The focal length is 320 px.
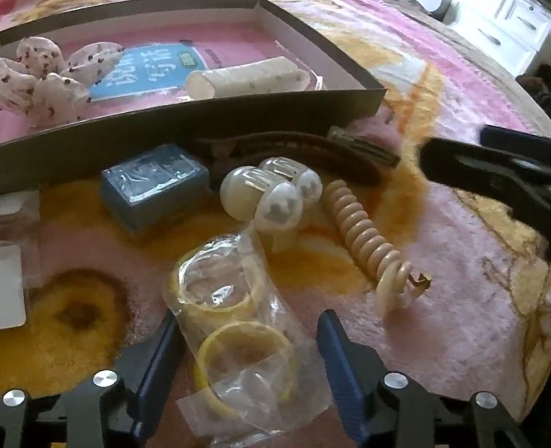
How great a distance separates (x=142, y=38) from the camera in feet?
0.858

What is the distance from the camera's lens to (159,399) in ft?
0.250

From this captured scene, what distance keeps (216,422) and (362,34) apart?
0.489m

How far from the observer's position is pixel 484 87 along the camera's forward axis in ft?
1.388

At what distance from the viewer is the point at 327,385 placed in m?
0.105

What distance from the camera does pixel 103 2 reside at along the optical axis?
340 mm

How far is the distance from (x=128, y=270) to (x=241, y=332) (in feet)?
0.186

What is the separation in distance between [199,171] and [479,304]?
171 millimetres

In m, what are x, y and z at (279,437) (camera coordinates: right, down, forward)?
(0.003, 0.077, 0.098)

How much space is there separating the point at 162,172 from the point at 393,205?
13.3 centimetres

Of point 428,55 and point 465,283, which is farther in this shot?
point 428,55

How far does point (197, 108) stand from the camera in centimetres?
14.8

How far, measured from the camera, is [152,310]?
4.56 inches

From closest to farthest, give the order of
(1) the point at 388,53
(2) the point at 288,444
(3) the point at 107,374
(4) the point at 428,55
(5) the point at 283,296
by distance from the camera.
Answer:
(3) the point at 107,374 < (2) the point at 288,444 < (5) the point at 283,296 < (1) the point at 388,53 < (4) the point at 428,55

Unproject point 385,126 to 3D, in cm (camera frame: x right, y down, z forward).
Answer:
(7.0, -6.1, 18.8)

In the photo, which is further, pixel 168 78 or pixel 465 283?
pixel 168 78

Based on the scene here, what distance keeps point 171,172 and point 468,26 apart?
5.806 ft

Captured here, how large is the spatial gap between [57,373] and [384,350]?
136mm

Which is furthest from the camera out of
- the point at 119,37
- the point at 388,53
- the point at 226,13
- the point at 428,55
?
the point at 428,55

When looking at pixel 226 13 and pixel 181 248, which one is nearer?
pixel 181 248

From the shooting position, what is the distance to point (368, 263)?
145 millimetres

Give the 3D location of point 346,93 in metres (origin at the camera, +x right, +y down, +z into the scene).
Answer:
(0.045, -0.081, 0.186)

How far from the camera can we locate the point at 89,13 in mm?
238
